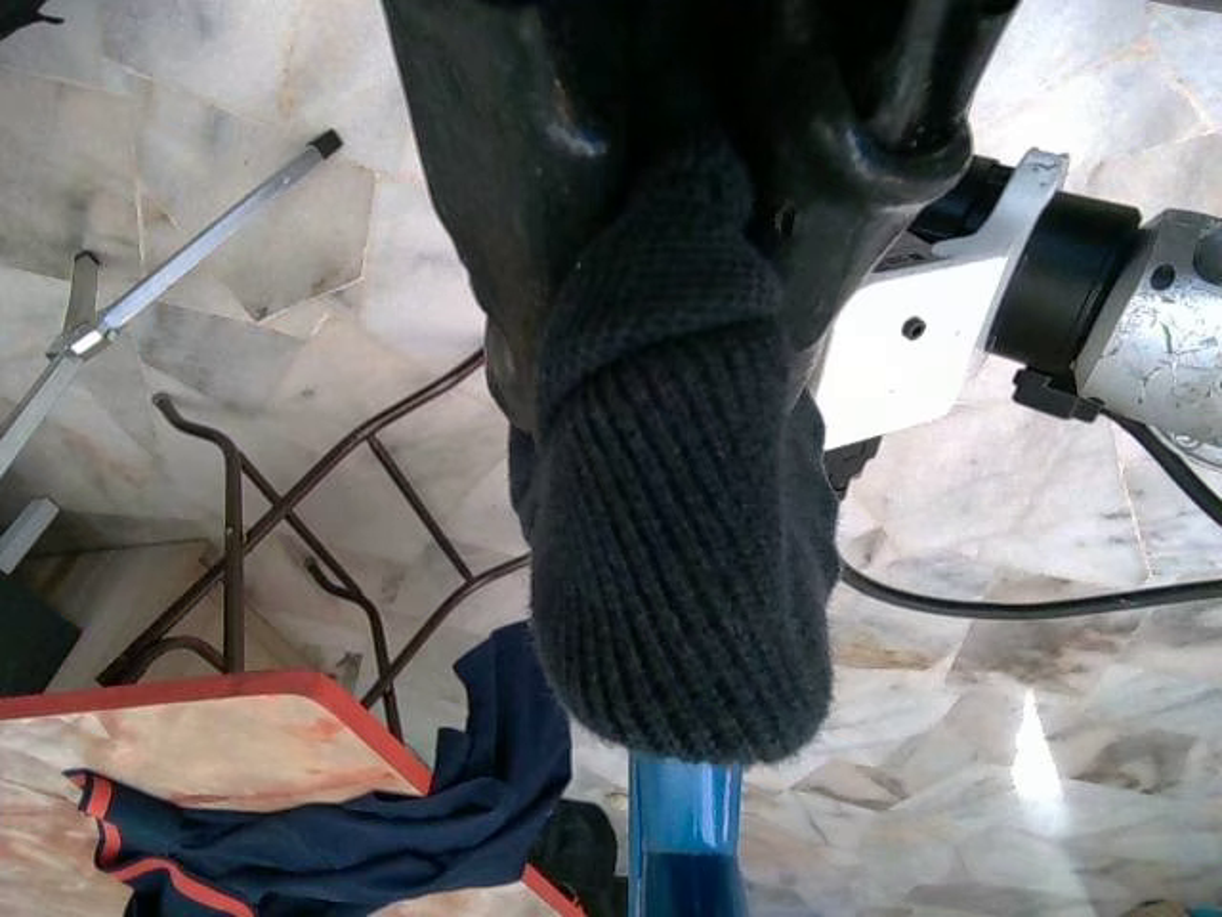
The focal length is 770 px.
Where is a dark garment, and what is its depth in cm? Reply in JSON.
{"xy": [371, 851], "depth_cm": 64.3}
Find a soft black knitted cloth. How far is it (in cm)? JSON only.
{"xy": [676, 505], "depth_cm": 5.2}
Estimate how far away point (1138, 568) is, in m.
1.25
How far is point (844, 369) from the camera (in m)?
0.18
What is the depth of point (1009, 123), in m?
0.84
